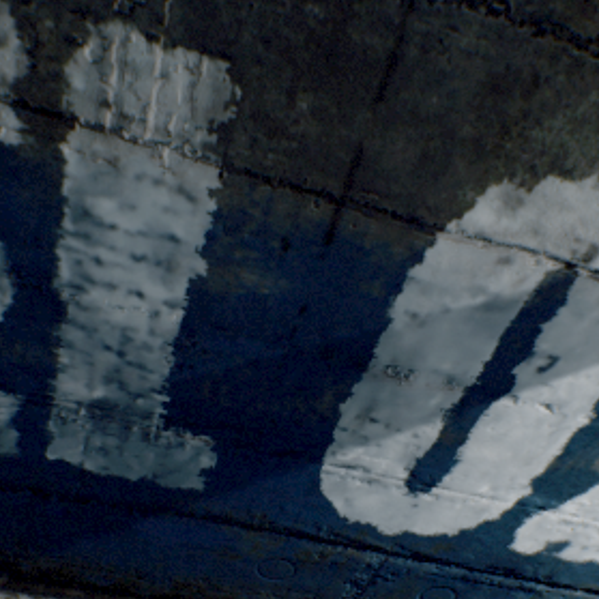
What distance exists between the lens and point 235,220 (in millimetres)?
1247

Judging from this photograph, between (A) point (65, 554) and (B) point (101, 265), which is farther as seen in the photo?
(A) point (65, 554)

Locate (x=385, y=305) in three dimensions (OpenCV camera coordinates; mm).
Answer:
(168, 23, 1349)

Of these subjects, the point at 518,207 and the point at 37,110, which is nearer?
the point at 37,110

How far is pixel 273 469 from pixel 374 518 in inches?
12.9

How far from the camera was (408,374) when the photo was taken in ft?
4.76

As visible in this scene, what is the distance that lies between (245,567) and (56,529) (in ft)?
1.74

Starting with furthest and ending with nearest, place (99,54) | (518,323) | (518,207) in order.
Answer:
(518,323) > (518,207) > (99,54)

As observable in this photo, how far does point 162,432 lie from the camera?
61.4 inches

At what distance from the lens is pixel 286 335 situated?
54.9 inches

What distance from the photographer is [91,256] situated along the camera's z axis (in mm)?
1292

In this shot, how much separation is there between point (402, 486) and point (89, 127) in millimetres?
1073

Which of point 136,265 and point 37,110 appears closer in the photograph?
point 37,110

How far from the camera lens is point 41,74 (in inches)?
43.7

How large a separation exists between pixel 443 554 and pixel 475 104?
1248 millimetres

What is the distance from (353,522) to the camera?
175cm

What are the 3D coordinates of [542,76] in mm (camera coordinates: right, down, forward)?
(368, -326, 1103)

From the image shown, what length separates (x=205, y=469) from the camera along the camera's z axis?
1632mm

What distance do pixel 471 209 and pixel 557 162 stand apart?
153mm

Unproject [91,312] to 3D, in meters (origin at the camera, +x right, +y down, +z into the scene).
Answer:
(-0.41, 0.04, 1.36)

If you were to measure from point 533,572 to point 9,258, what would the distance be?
5.25ft

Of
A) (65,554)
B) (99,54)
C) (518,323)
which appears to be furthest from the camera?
(65,554)

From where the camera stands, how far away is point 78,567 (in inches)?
74.3
